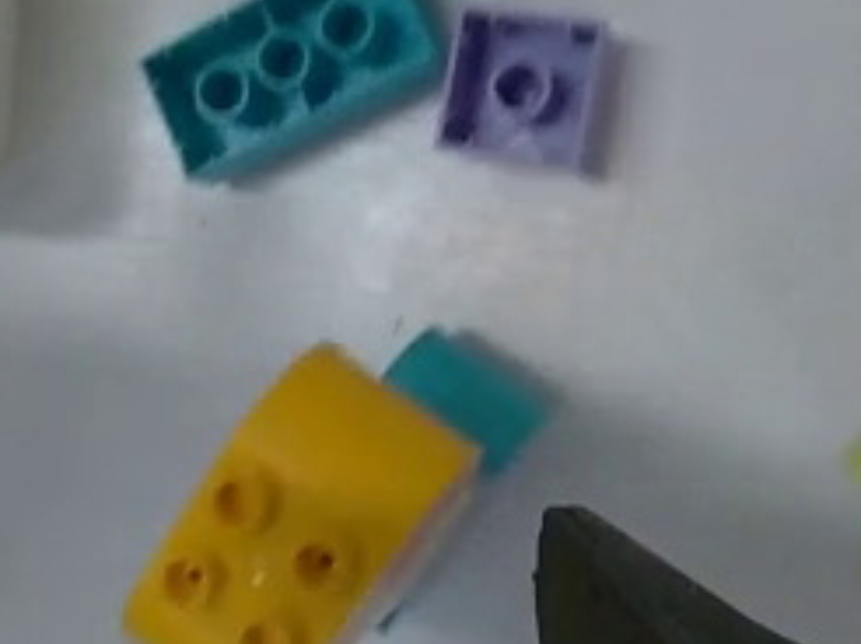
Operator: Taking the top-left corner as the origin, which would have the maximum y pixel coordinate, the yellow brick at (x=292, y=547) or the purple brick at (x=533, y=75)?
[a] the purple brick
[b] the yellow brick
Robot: b
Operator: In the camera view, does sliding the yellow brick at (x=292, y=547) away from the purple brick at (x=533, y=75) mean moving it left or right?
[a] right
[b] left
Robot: b
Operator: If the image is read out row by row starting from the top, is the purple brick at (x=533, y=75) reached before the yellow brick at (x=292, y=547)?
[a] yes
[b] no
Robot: a
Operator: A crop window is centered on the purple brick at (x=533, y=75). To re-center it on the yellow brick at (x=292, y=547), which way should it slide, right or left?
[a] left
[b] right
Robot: a
